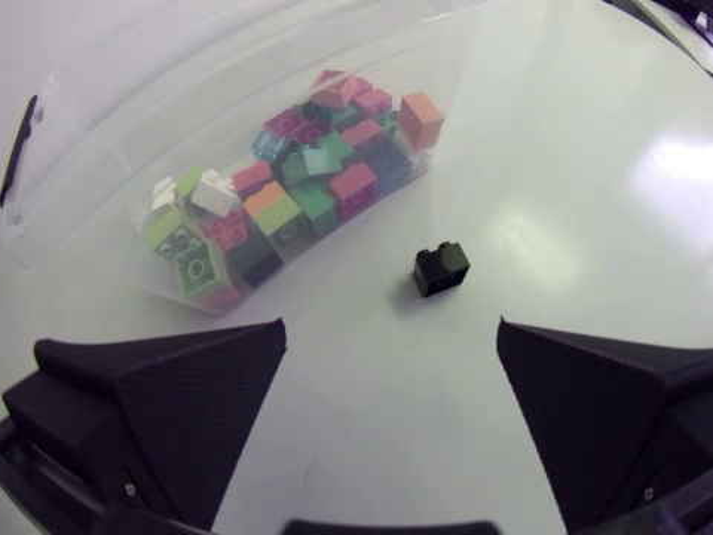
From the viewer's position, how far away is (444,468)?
0.187 m

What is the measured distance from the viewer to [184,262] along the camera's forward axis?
16.8 cm

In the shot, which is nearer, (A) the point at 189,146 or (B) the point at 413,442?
(A) the point at 189,146

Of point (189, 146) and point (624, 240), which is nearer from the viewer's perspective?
point (189, 146)

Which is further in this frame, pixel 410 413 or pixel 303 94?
pixel 410 413

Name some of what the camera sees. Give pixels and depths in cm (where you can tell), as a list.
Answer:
- black brick (440, 268): 20.8 cm
- container (85, 187)

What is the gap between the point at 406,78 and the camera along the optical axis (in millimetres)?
157

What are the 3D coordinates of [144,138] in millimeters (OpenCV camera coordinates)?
(-69, -39, 87)

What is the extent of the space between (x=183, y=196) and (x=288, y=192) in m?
0.065

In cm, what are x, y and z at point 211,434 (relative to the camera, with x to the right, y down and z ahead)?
(-3.4, 3.9, 6.7)

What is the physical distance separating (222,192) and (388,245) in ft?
0.459

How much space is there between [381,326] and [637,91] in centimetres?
49.5

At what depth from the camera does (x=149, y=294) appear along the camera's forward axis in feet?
0.849

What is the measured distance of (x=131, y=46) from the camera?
34.8 cm

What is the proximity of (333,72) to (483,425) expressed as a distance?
0.221 m

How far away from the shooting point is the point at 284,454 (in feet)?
0.660

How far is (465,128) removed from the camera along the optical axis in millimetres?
296

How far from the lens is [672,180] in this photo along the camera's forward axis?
0.249 meters
